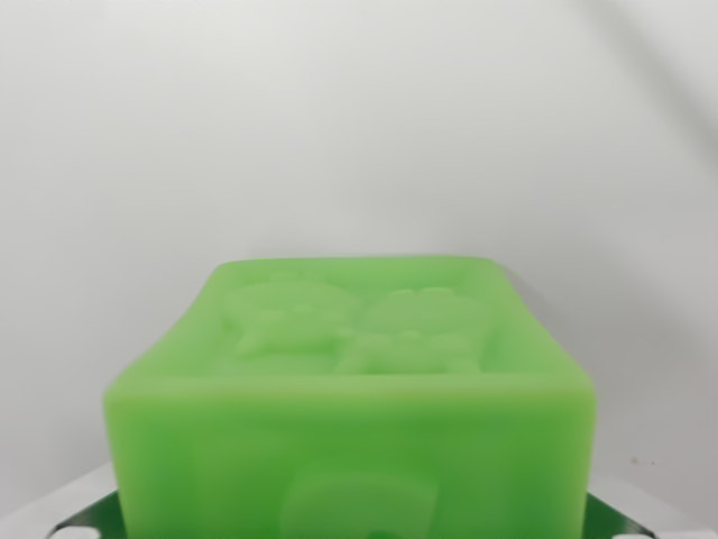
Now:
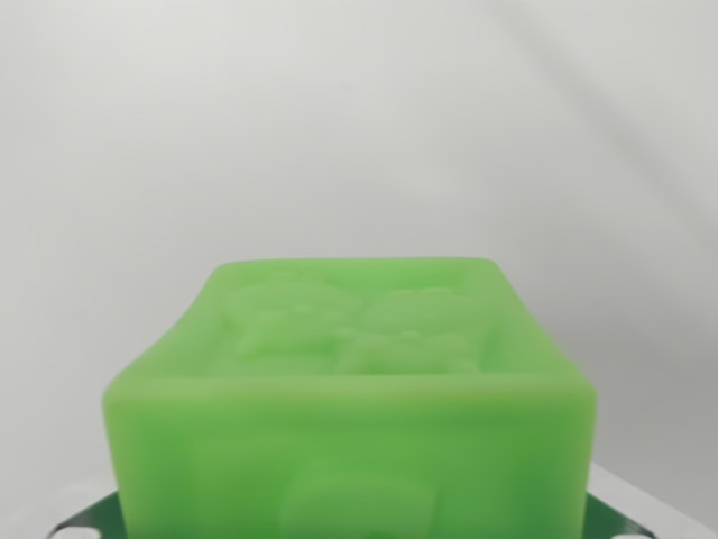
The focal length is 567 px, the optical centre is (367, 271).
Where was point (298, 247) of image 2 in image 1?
[8, 337]
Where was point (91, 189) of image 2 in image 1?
out of view
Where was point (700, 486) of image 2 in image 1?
out of view
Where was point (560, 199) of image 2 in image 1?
[576, 254]
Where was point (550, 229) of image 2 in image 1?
[551, 316]
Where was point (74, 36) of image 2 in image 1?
out of view
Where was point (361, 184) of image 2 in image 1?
[137, 206]
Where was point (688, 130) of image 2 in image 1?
out of view
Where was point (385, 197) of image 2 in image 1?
[192, 235]
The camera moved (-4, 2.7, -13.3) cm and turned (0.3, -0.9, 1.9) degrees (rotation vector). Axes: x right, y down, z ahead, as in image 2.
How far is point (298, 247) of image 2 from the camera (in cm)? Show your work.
Same point in image 1: (8, 337)
Lens distortion: small
Corrected for the turn = (8, 337) rotated by (-0.3, 0.9, -1.9) degrees = (23, 351)
Shift in x = 23 - 298 = -275 px
Pixels from centre = 23 - 367 = -344 px
Depth = (focal length × move right - pixels from centre × move ahead) / shift = (567 × (-4) - (-344) × (-13.3)) / (-275) = (-2268 - 4575.2) / (-275) = -6843.2 / (-275) = 24.9 cm
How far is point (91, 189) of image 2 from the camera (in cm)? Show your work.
Same point in image 1: out of view, so can't triangulate
Depth ≈ 24.2 cm
